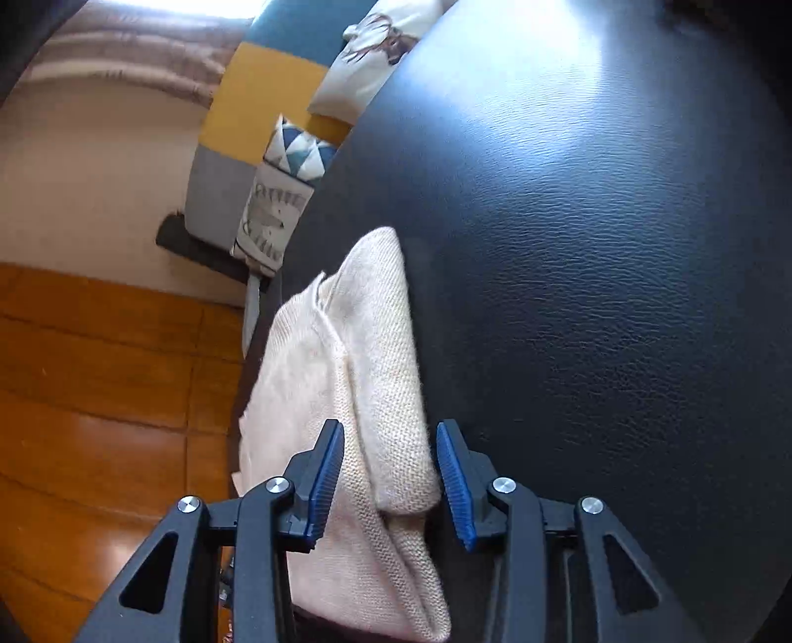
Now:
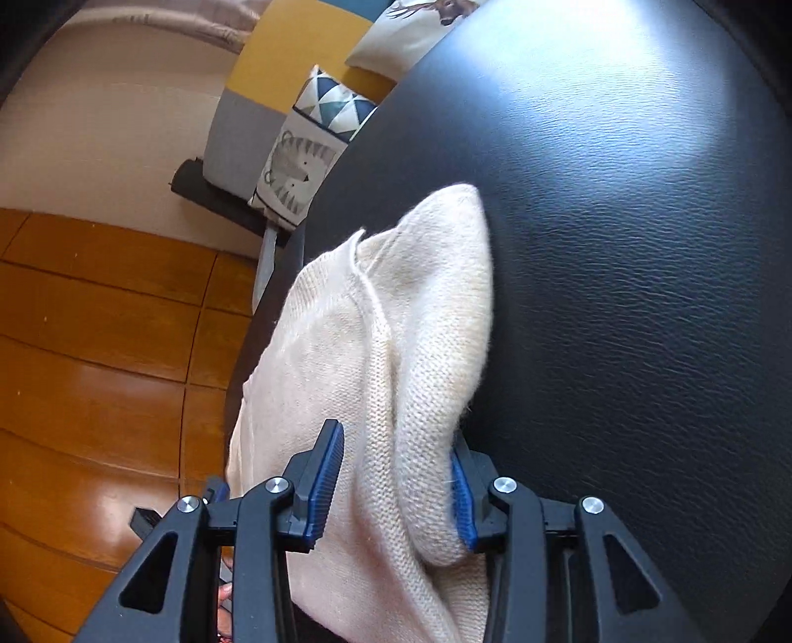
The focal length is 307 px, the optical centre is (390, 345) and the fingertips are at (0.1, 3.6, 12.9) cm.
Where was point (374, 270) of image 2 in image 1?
[329, 305]
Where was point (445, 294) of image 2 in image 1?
[373, 315]
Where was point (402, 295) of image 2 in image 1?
[347, 321]
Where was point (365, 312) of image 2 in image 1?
[324, 339]
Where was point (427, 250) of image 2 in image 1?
[358, 284]
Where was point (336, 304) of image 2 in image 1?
[304, 336]
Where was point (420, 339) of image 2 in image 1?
[365, 352]
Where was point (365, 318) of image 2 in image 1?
[325, 343]
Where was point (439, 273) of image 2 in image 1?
[367, 300]
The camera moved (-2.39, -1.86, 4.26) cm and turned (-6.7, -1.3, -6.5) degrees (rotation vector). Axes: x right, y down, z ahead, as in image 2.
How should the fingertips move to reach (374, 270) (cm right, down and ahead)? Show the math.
Match in image 1: (329, 305)
Lens distortion: small
Corrected for the turn = (329, 305) rotated by (6.7, 1.3, 6.5) degrees = (342, 262)
Shift in x = 342 - 374 = -32 px
Pixels from centre = 342 - 390 = -48 px
Depth = (focal length * move right - pixels from centre * move ahead) / shift = (307 * (-2.39) - (-48) * 4.26) / (-32) = (-733.73 - (-204.48)) / (-32) = -529.25 / (-32) = 16.5 cm
Right of the camera = (x - centre x) * depth / focal length = (374 - 390) * 16.5 / 307 = -0.9 cm
Down from the camera = (y - centre y) * depth / focal length = (270 - 345) * 16.5 / 307 = -4.0 cm
Offset = (right, down, depth) - fingertips = (-0.9, -4.0, 16.5) - (0.1, 3.6, 12.9) = (-1.0, -7.6, 3.6) cm
Is that point where the fingertips would close? no
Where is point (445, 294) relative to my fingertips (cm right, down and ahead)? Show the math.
Match in image 1: (373, 315)
Lens distortion: small
Corrected for the turn = (373, 315) rotated by (6.7, 1.3, 6.5) degrees = (385, 277)
Shift in x = 385 - 445 = -60 px
Pixels from centre = 385 - 390 = -5 px
Depth = (focal length * move right - pixels from centre * move ahead) / shift = (307 * (-2.39) - (-5) * 4.26) / (-60) = (-733.73 - (-21.3)) / (-60) = -712.43 / (-60) = 11.9 cm
Right of the camera = (x - centre x) * depth / focal length = (445 - 390) * 11.9 / 307 = 2.1 cm
Down from the camera = (y - centre y) * depth / focal length = (294 - 345) * 11.9 / 307 = -2.0 cm
Offset = (right, down, depth) - fingertips = (2.1, -2.0, 11.9) - (0.1, 3.6, 12.9) = (2.0, -5.6, -1.0) cm
Is that point where the fingertips would close? no
